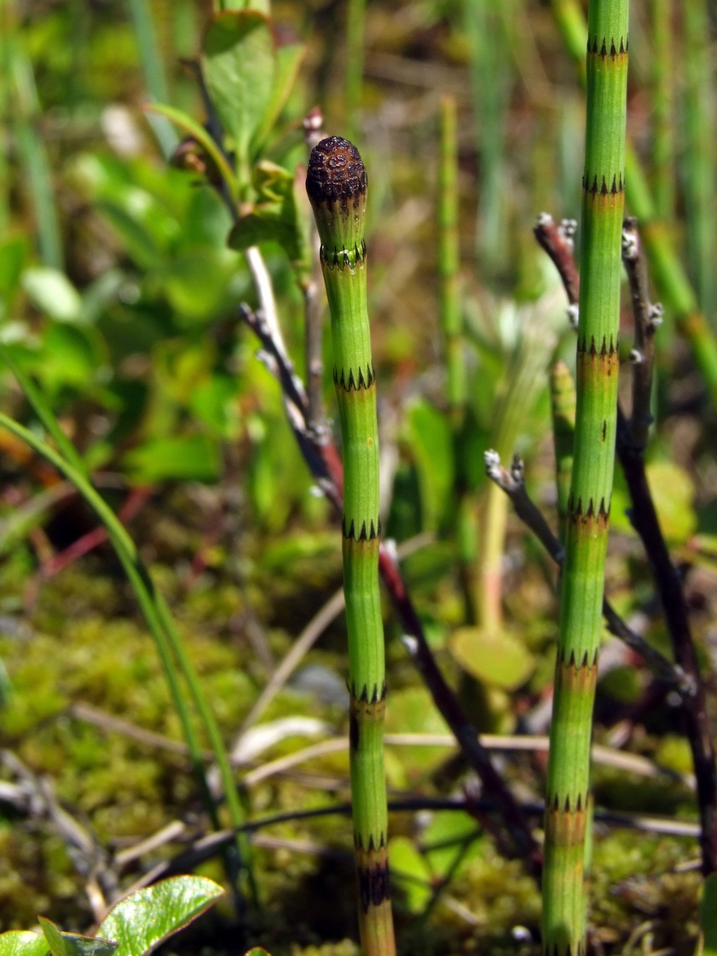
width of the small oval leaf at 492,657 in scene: 1.0 centimetres
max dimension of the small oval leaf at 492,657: 1.7 centimetres
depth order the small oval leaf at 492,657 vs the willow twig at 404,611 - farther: The small oval leaf
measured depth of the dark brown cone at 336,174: 17.0 centimetres
